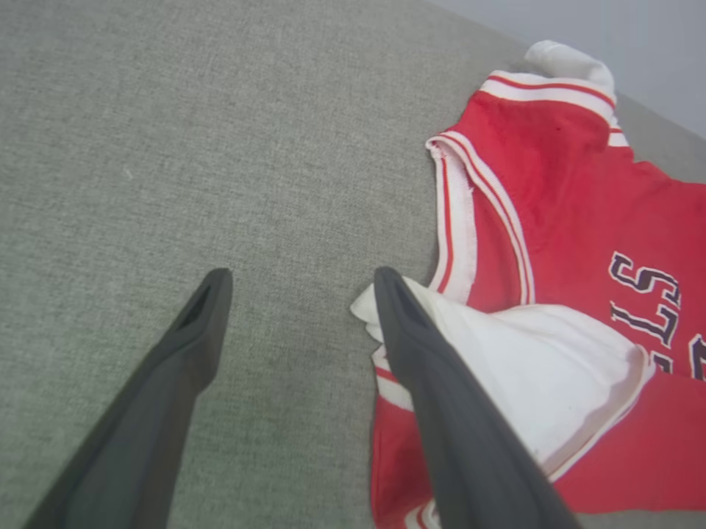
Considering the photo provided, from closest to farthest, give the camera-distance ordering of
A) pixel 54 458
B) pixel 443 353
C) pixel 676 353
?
pixel 443 353 → pixel 54 458 → pixel 676 353

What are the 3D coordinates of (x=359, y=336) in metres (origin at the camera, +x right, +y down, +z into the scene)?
(0.003, 0.035, 0.176)

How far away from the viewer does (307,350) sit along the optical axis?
6.49 inches

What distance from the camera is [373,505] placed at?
0.514ft

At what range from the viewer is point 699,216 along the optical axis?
0.31 meters

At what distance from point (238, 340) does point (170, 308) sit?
0.03m

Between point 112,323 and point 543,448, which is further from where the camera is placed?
point 543,448

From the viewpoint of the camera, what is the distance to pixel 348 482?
0.513 feet

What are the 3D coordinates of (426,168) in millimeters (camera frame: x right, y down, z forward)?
(45, -60, 228)

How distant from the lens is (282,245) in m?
0.18

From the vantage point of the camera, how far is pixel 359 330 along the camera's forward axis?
0.18m

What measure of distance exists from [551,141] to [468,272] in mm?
110

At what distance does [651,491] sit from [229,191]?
0.28m

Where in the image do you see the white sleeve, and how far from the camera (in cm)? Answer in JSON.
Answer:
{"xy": [539, 367], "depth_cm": 17.7}

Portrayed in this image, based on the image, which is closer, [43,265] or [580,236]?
[43,265]

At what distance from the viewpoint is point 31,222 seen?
0.459ft

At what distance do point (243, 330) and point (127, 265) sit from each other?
0.06m

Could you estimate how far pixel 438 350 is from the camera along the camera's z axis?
0.260 ft
